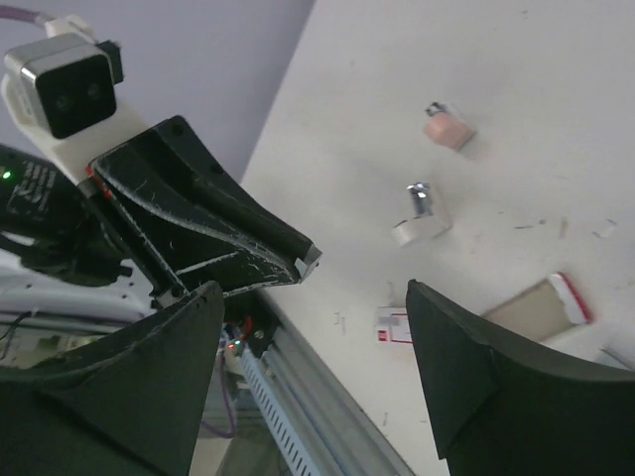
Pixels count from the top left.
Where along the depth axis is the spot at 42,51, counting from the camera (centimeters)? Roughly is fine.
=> 19 cm.
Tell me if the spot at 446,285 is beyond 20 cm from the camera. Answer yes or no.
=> Yes.
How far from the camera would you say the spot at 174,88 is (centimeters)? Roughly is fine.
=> 75 cm.
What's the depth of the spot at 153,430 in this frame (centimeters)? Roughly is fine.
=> 9 cm.
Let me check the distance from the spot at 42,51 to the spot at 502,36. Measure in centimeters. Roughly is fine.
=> 38 cm.
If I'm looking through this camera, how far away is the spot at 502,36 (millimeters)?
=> 368 mm.
